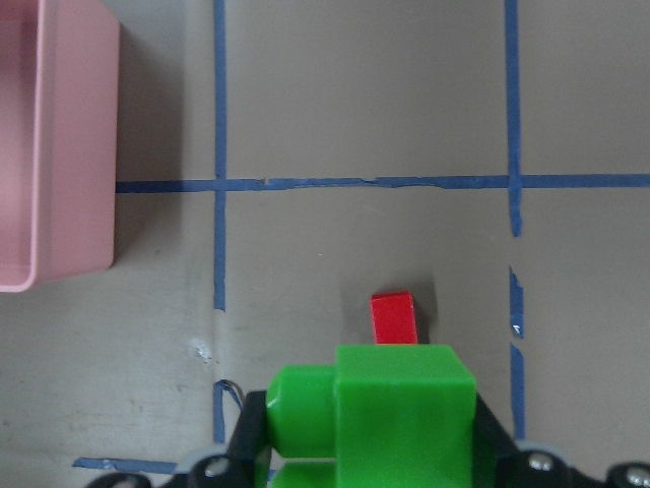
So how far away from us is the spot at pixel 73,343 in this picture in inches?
16.3 inches
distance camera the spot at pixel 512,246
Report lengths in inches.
14.4 inches
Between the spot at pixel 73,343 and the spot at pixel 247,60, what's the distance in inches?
11.3 inches
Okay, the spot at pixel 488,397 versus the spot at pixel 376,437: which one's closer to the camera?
the spot at pixel 376,437
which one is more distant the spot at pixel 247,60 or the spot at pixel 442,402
the spot at pixel 247,60
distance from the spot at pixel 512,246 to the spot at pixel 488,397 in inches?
4.6 inches
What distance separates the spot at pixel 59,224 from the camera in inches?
13.0 inches
